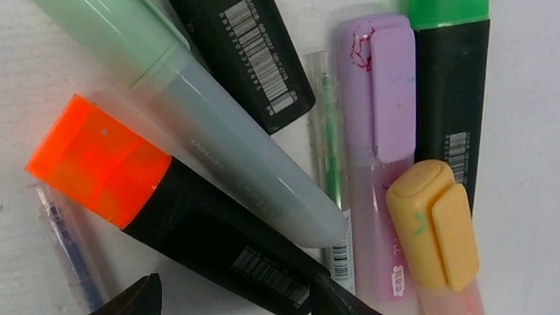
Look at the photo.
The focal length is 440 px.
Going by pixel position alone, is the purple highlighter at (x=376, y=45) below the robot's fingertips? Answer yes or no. No.
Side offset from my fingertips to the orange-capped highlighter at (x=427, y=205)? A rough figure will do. Right by 2 in.
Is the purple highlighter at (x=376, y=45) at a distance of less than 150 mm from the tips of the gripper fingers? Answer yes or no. Yes.
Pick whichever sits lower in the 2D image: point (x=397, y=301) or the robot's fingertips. Point (x=397, y=301).
